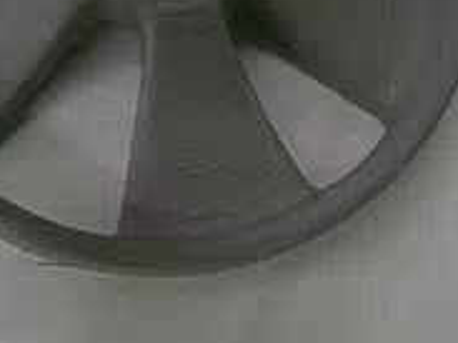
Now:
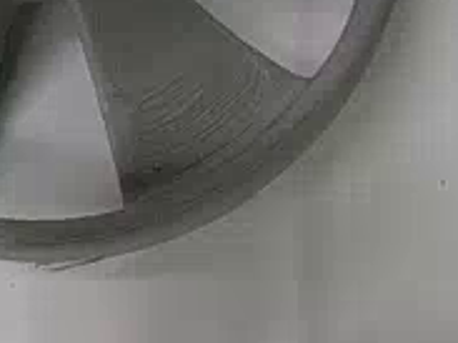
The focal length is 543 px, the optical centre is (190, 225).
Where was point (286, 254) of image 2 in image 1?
[236, 322]
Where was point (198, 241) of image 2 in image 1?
[168, 282]
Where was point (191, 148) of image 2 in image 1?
[195, 206]
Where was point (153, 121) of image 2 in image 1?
[174, 170]
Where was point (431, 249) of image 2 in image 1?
out of view
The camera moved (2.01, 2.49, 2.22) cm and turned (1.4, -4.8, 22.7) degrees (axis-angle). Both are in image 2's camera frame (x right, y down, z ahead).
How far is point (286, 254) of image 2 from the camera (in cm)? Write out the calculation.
Match in image 1: (236, 322)
Lens distortion: small
Corrected for the turn = (236, 322) rotated by (-1.4, 4.8, -22.7) degrees = (319, 302)
Shift in y = 302 − 254 = 48 px
Pixels from centre = 302 − 225 = 77 px
Depth = (focal length × move down − pixels from centre × move ahead) / shift = (543 × 2.49 − 77 × 2.22) / 48 = (1352.07 − 170.94) / 48 = 1181.13 / 48 = 24.6 cm
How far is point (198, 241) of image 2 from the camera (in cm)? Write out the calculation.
Match in image 1: (168, 282)
Lens distortion: small
Corrected for the turn = (168, 282) rotated by (-1.4, 4.8, -22.7) degrees = (239, 290)
Shift in y = 290 − 241 = 49 px
Pixels from centre = 290 − 225 = 65 px
Depth = (focal length × move down − pixels from centre × move ahead) / shift = (543 × 2.49 − 65 × 2.22) / 49 = (1352.07 − 144.3) / 49 = 1207.77 / 49 = 24.6 cm
